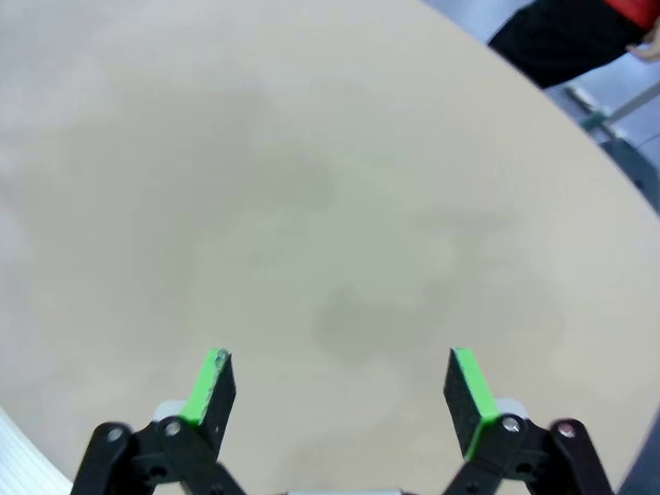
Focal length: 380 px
camera range to point x=638, y=336 = 31.8 centimeters
point x=72, y=244 distance from lens = 27.4 centimeters
camera range to point x=536, y=226 = 31.9 centimeters
point x=243, y=366–point x=93, y=333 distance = 13.0 centimeters
depth reading for point x=243, y=366 = 27.8 centimeters
point x=638, y=336 → point x=72, y=244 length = 57.2 centimeters
